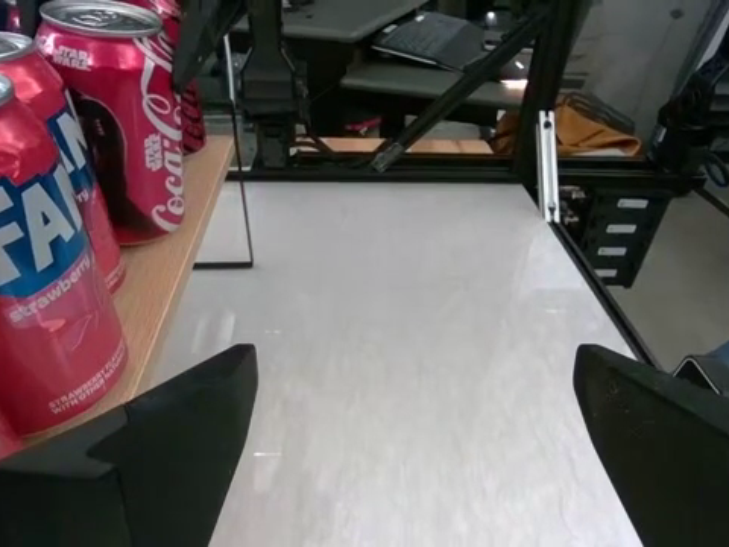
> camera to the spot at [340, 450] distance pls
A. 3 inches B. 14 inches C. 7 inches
B.
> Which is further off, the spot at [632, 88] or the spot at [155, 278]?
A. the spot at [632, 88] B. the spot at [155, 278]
A.
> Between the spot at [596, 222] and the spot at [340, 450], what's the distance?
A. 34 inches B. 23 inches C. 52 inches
B.
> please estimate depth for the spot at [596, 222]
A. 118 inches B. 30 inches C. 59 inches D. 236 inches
B.
